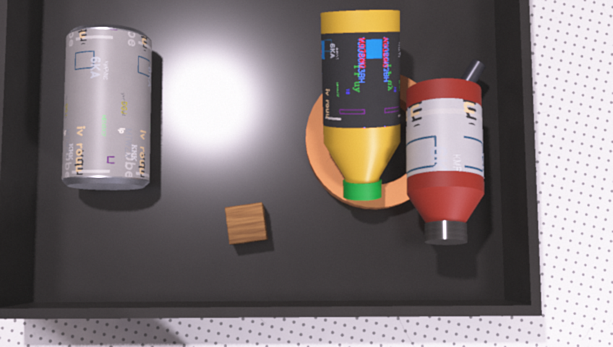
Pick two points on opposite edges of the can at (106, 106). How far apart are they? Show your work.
Actual size ≈ 6.4 cm
Edge pixels: (64, 106), (150, 107)
Size in the image = √((150 − 64)² + (107 − 106)²) = 86 px
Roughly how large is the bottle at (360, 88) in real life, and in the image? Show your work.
Actual size ≈ 14.0 cm
Edge pixels: (360, 11), (361, 200)
Size in the image = √((361 − 360)² + (200 − 11)²) = 189 px
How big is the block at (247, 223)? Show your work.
Actual size ≈ 3.1 cm
Edge pixels: (227, 226), (265, 221)
Size in the image = √((265 − 227)² + (226 − 221)²) = 38 px
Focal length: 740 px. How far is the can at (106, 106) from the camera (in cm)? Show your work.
Distance from the camera = focal length × actual size / size in the image = 740 × 6.4 / 86 = 55.1 cm
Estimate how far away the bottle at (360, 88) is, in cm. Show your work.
Distance from the camera = focal length × actual size / size in the image = 740 × 14.0 / 189 = 54.8 cm
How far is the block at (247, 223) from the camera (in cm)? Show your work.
Distance from the camera = focal length × actual size / size in the image = 740 × 3.1 / 38 = 60.4 cm
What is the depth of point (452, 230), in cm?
51.8
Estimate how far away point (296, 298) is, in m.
0.603
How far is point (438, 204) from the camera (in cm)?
51.8
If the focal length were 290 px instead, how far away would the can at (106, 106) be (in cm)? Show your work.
Distance from the camera = focal length × actual size / size in the image = 290 × 6.4 / 86 = 21.6 cm
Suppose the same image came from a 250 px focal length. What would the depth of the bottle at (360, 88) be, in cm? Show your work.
Distance from the camera = focal length × actual size / size in the image = 250 × 14.0 / 189 = 18.5 cm
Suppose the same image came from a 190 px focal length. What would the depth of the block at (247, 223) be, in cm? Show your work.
Distance from the camera = focal length × actual size / size in the image = 190 × 3.1 / 38 = 15.5 cm
